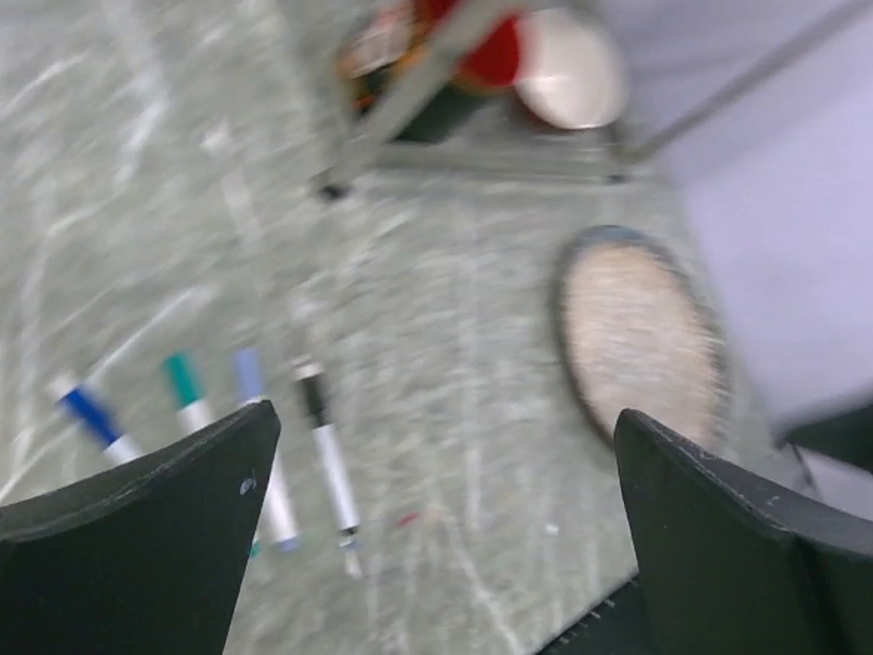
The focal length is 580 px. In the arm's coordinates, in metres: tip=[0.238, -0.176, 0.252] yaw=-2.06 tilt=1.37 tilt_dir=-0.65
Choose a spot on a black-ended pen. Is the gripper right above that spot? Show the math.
Black-ended pen: pixel (309, 375)
Where the gripper would land: (200, 522)
Error right in the picture ≈ 0.045 m
Error up in the picture ≈ 0.095 m
Picture right, in the arm's axes = (cos(yaw), sin(yaw)) = (cos(-2.06), sin(-2.06)) = (-0.470, -0.883)
Picture up, in the arm's axes = (-sin(yaw), cos(yaw)) = (0.883, -0.470)
Move = error right · picture right + error up · picture up = 0.045 · (-0.470, -0.883) + 0.095 · (0.883, -0.470) = (0.063, -0.084) m
New position = tip + move = (0.238, -0.176) + (0.063, -0.084) = (0.301, -0.260) m
Length of the move = √(0.063² + (-0.084)²) = 0.105 m
Lined up (within 0.02 m)? 0.105 ≥ 0.02, so no
